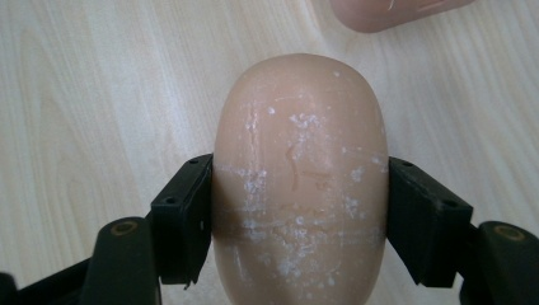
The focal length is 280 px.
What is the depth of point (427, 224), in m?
0.067
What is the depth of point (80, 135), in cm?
15.8
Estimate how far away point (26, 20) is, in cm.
16.5
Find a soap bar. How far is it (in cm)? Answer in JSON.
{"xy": [300, 177], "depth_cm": 7.1}
